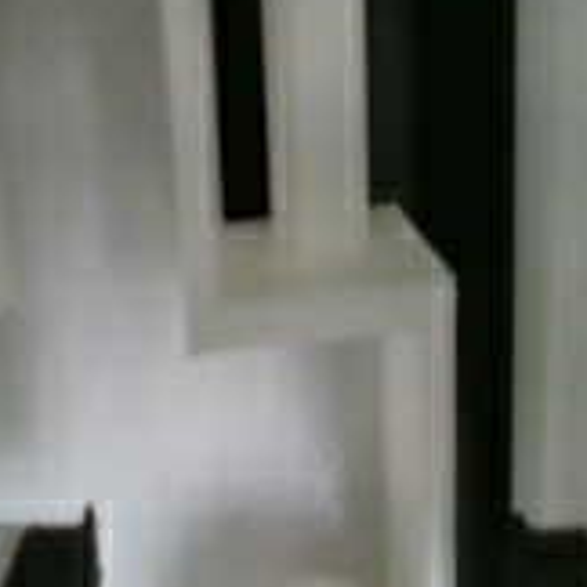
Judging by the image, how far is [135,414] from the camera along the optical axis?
0.341ft

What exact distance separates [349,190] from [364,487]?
35 mm

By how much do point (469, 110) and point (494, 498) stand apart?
0.042m

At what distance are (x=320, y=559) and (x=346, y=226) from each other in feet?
0.130

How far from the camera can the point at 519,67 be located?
100 mm

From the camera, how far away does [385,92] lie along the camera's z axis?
9.9cm

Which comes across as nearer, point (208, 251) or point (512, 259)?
point (208, 251)

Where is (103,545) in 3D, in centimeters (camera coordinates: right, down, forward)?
(-3.6, 2.7, 10.7)

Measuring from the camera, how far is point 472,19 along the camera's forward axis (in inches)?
3.87

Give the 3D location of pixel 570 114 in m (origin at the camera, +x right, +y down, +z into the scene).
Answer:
(0.048, -0.017, 0.101)

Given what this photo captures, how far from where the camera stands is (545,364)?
108 millimetres

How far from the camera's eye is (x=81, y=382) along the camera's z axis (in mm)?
102

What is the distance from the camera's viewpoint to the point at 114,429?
104mm

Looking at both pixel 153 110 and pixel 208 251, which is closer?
pixel 208 251

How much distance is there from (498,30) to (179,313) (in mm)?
62

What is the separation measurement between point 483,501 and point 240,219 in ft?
0.180

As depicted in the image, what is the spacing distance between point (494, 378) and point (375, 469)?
24mm

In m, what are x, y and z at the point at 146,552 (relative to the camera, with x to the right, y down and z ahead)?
(-0.028, 0.028, 0.108)

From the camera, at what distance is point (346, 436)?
10.8 cm

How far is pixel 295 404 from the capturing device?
10.6 centimetres
